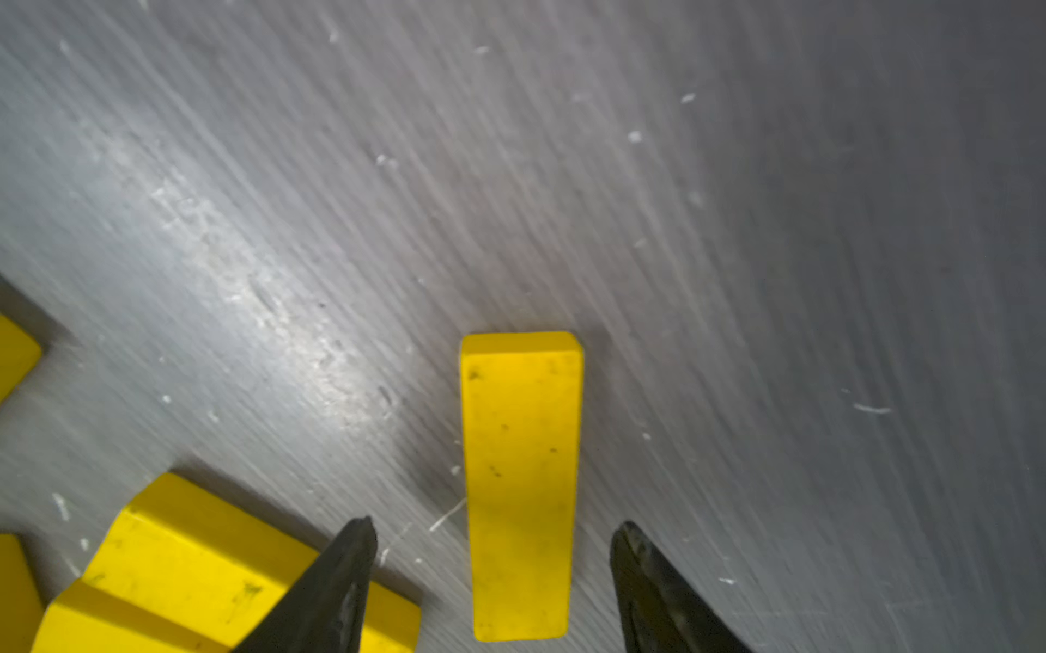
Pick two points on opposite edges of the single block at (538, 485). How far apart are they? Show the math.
Physical size ~ 2.9 cm
Edges: (466, 488), (577, 484)
Size in pixels = sqrt((577 - 466)**2 + (488 - 484)**2) = 111 px
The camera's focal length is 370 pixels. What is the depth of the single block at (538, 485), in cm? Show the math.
Distance = focal length * physical size / size in pixels = 370 * 2.9 / 111 = 9.7 cm
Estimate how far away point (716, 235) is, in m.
0.095
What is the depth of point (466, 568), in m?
0.122
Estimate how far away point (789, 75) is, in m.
0.085
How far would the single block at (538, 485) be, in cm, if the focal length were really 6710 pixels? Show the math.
Distance = focal length * physical size / size in pixels = 6710 * 2.9 / 111 = 175.3 cm
